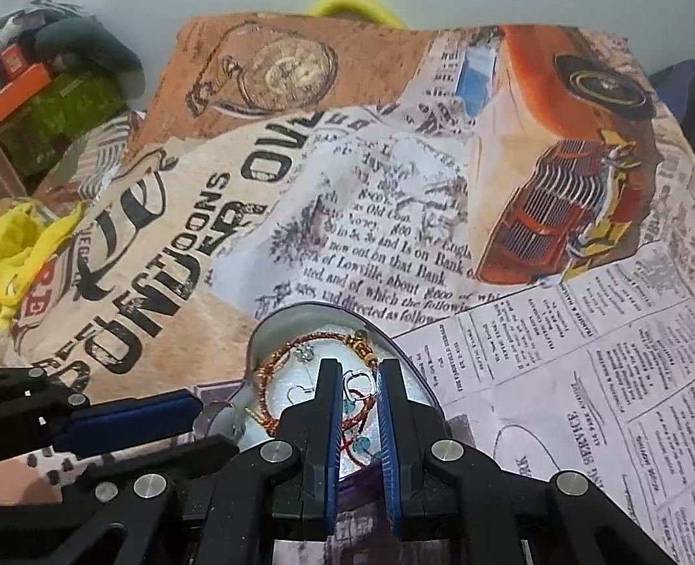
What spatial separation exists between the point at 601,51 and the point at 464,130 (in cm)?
30.7

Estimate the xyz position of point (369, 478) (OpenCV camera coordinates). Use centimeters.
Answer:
(0.8, 7.5, 14.2)

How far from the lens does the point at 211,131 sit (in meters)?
0.429

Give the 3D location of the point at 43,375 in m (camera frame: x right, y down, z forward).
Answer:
(-0.120, 0.037, 0.124)

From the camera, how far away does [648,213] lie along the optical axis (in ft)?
0.757

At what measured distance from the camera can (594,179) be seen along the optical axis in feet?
0.854

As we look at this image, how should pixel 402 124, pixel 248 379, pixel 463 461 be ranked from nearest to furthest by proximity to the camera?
pixel 463 461, pixel 248 379, pixel 402 124

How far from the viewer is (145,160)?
0.464 m

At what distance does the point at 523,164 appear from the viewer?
0.272 meters

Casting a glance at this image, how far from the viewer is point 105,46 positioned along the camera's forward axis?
1.150m

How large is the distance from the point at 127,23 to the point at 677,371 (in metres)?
1.798

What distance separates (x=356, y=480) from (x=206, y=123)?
1.413 ft

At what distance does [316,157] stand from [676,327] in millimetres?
253

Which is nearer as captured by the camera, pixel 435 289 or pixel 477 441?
pixel 477 441

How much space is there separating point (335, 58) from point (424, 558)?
519 millimetres

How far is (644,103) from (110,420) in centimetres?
57.9

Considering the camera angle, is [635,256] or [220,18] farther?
[220,18]

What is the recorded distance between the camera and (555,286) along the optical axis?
0.670ft

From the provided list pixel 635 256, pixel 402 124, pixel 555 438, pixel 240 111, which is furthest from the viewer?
pixel 240 111

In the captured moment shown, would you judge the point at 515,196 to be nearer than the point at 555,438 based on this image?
No

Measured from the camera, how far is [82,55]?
3.651 ft

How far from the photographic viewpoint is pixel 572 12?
2.936 ft

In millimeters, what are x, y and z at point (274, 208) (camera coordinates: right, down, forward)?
(-49, -49, 262)
